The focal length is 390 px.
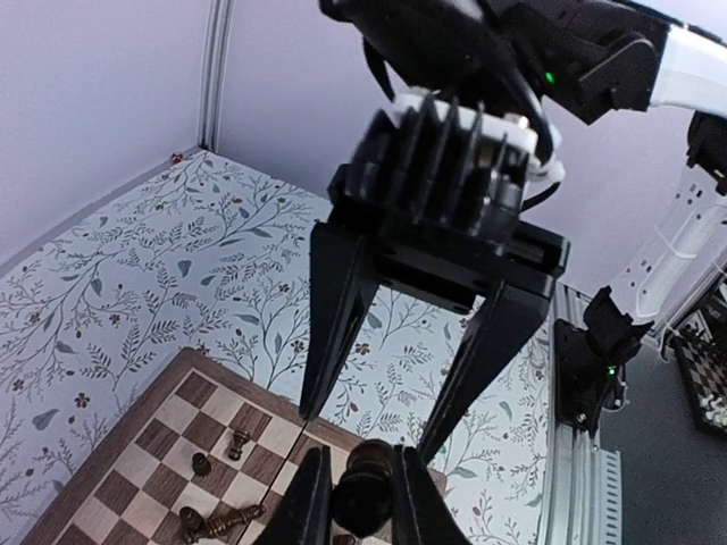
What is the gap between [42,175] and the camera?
0.407 metres

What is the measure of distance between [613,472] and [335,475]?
14.42 inches

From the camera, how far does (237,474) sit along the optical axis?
10.94 inches

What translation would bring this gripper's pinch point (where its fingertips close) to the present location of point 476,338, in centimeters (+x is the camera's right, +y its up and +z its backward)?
(4.2, 2.6, -4.2)

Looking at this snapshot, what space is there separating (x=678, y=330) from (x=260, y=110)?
93.6cm

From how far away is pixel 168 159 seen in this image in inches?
26.32

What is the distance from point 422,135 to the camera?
0.076 meters

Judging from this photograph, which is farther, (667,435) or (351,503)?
(667,435)

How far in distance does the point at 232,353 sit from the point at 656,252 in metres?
0.478

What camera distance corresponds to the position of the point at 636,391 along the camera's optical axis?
49.7 cm

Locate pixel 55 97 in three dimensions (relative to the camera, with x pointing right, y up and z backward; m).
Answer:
(-0.408, 0.227, -0.371)

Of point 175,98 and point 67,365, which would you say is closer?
point 67,365

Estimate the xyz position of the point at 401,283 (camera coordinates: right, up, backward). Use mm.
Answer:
(20, -8, -187)

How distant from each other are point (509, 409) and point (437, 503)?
0.418m

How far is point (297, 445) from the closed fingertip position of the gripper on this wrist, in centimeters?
24.9

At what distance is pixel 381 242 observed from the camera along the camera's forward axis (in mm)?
150

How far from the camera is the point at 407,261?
0.153m

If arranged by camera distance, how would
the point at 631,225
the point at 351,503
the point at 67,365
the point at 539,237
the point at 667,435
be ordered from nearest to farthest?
the point at 351,503 → the point at 539,237 → the point at 67,365 → the point at 667,435 → the point at 631,225

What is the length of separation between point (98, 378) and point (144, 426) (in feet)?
0.293

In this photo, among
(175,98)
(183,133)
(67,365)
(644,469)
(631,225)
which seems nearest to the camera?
(67,365)

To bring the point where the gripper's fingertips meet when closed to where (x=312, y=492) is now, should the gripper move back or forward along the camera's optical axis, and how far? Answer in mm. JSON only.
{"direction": "back", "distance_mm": 24}

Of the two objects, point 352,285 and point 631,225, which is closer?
point 352,285

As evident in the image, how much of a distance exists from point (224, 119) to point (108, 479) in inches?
26.76

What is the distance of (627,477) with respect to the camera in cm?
37.3

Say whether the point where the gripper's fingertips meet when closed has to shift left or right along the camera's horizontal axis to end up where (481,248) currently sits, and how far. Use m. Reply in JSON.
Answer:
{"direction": "right", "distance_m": 0.044}

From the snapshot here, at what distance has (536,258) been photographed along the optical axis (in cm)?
14.2

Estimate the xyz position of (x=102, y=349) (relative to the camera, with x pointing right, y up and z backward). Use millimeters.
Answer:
(-275, -88, -345)
